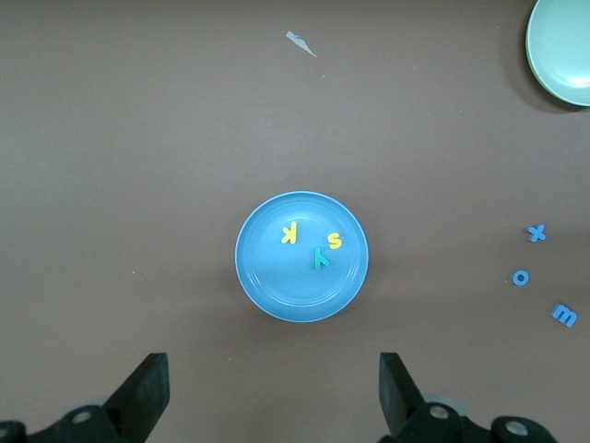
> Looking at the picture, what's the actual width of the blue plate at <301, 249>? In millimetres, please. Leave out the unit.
196
